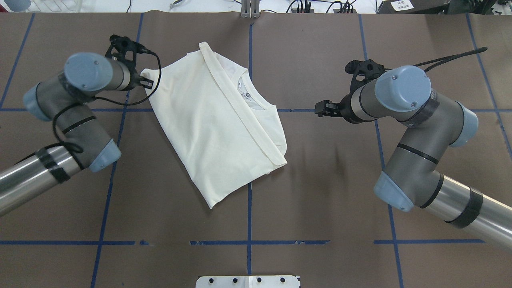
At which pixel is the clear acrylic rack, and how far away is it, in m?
(40, 6), 1.160 m
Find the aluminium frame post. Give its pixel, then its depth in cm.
(250, 9), 99.0 cm
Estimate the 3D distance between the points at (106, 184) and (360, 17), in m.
1.031
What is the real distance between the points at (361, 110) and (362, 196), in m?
0.333
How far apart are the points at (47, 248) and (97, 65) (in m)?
0.530
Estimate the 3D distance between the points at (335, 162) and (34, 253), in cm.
86.0
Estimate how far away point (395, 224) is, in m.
0.780
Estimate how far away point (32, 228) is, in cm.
76.2
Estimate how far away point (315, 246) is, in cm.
75.8
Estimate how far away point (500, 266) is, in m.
0.744
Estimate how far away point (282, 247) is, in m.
0.756
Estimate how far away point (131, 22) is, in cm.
102.3
